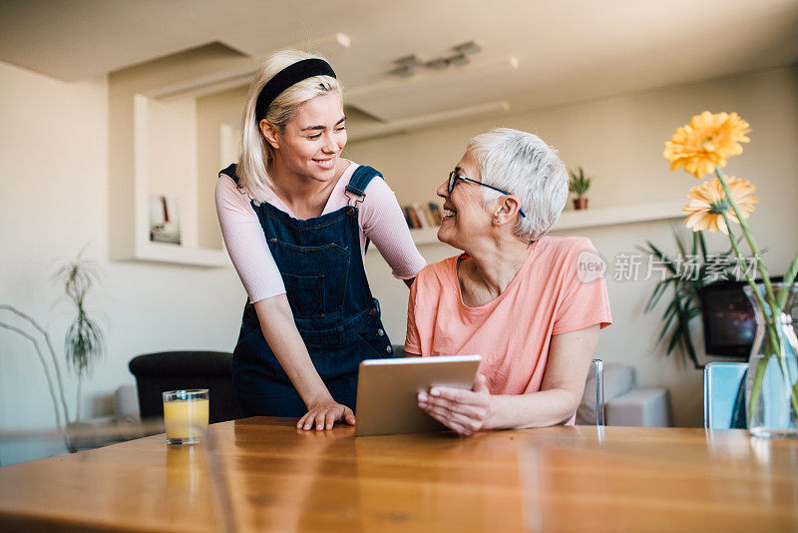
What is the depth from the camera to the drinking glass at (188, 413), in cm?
121.3
